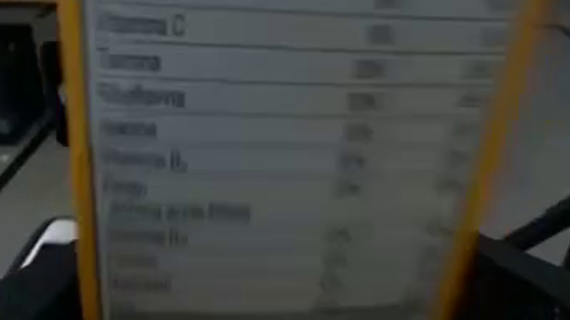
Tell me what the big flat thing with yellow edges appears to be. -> A panel listing nutrition information
how far away is the spot at pixel x=567, y=263 from the camera in this shot -> 728 mm
Compute the depth of the spot at pixel x=483, y=253 in camera coordinates. -> 94 mm
Compute the norm of the vector from the spot near x=275, y=154 to the spot at pixel x=144, y=66. -> 19 mm
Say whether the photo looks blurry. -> Yes, it's blurry.
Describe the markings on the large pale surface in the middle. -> It has rows of blurry dark print, with thin dark lines between the upper rows.
Depth estimate for the spot near x=275, y=154, please. -> 68 mm
